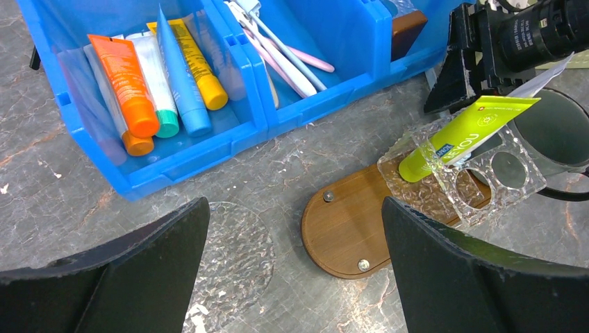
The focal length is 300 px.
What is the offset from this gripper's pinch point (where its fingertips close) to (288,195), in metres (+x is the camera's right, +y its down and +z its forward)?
(-0.010, 0.013, 0.195)

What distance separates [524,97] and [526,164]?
0.090 metres

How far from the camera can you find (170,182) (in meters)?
0.298

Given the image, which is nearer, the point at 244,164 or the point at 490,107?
the point at 490,107

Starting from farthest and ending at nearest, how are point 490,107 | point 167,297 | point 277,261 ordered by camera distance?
point 277,261
point 490,107
point 167,297

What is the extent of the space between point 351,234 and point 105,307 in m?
0.264

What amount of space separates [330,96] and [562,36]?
21.0 cm

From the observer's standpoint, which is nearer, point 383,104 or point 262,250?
point 262,250

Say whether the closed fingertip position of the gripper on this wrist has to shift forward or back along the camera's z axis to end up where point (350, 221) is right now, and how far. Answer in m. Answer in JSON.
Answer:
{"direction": "forward", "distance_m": 0.167}

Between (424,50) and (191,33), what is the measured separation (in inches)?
11.61

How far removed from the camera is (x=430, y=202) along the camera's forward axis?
0.334 metres

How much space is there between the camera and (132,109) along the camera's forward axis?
11.43 inches

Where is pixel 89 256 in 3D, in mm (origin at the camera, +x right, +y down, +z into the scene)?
(-56, 24, 79)

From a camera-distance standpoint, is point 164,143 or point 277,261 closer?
point 277,261

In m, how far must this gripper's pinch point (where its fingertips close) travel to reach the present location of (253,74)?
0.163

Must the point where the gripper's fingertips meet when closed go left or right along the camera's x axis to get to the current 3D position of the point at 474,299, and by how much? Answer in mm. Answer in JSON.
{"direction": "right", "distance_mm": 44}

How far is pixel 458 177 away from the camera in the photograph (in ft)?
0.870

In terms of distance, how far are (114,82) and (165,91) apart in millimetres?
49

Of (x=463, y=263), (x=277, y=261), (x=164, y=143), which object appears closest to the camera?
(x=463, y=263)

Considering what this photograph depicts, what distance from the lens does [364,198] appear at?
328 mm

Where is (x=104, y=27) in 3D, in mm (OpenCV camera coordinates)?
(-232, -167, 354)

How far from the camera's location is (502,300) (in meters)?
0.062

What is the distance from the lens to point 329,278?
31.7 centimetres

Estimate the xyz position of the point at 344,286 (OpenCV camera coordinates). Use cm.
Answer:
(4.7, 12.5, 31.6)

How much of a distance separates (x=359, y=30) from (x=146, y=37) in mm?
260

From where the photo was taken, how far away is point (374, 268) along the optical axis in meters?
0.301

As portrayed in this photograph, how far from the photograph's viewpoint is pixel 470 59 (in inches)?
12.49
